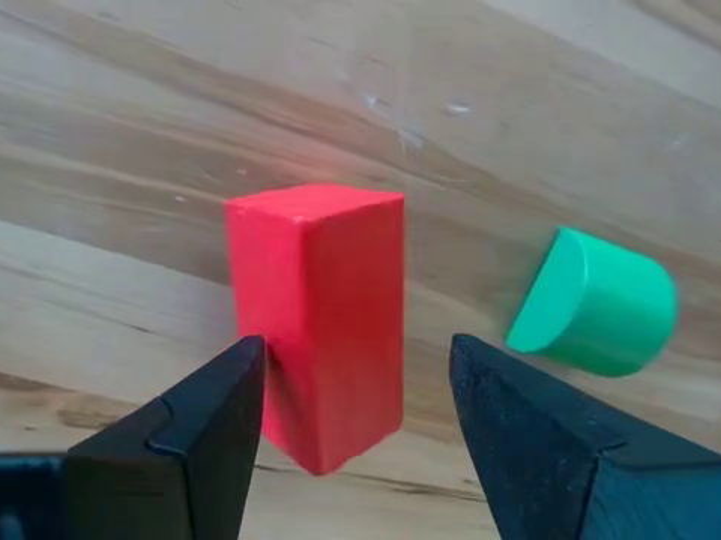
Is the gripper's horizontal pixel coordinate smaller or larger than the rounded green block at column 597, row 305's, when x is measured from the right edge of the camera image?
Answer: Larger
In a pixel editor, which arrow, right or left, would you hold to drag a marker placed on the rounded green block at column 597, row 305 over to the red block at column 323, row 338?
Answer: Left
